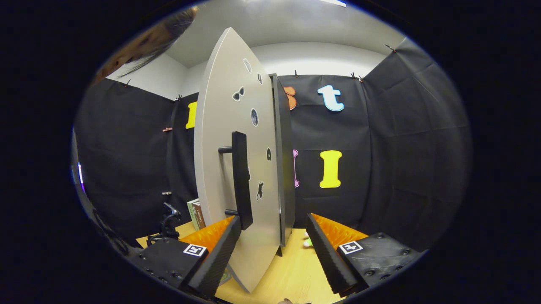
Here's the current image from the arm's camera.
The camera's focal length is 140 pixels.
The real-world distance between the spot at pixel 296,115 and the spot at pixel 223,175 is approximately 725mm.
The depth of the spot at pixel 302,142 is 771mm.
Looking through the camera, the spot at pixel 305,163 is about 769mm away.
Of the two, the spot at pixel 377,213 and the spot at pixel 223,175, the one nearest the camera is the spot at pixel 223,175.
In the comparison between the spot at pixel 260,89 and the spot at pixel 332,144, the closer to the camera is the spot at pixel 260,89.
The camera sees the spot at pixel 296,115 at a depth of 776mm.
